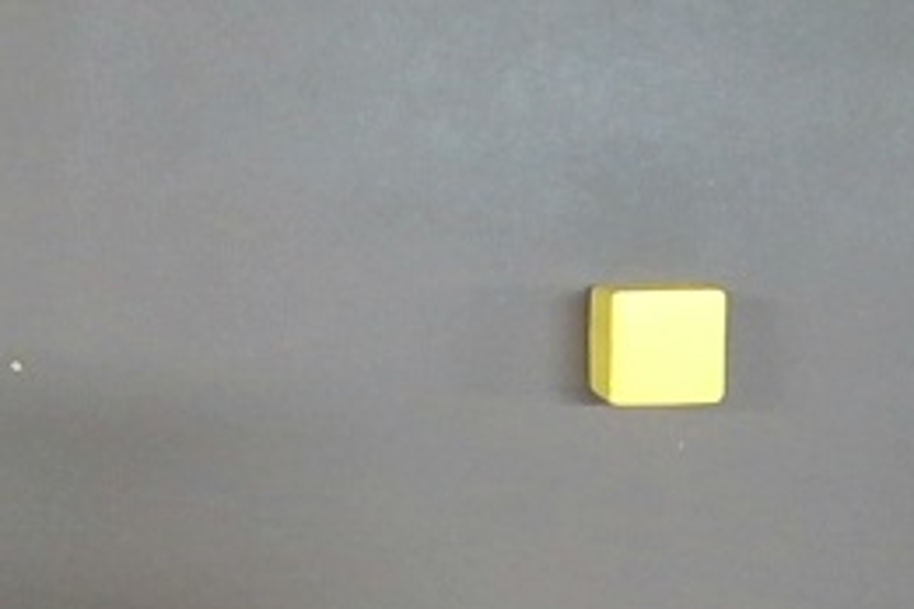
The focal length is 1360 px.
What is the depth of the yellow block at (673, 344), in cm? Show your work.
Physical span ≈ 5.9 cm
Opposite edges: (590, 344), (726, 344)
Span in pixels = 726 - 590 = 136 px
Distance = focal length · physical span / span in pixels = 1360 · 5.9 / 136 = 59.0 cm
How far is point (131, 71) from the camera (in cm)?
60.5
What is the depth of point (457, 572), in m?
0.66
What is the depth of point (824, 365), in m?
0.64
